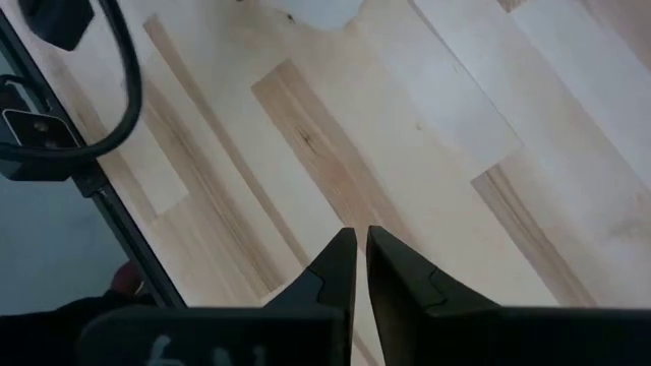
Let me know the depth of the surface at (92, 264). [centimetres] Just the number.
30.9

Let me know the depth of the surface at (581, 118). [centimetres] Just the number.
21.7

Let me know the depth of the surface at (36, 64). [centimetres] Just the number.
28.9

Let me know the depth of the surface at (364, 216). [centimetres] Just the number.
24.2

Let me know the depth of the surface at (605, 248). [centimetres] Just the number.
21.6

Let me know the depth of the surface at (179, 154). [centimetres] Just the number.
26.6

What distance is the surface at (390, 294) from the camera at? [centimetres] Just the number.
7.5

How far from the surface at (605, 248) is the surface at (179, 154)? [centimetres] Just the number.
31.5

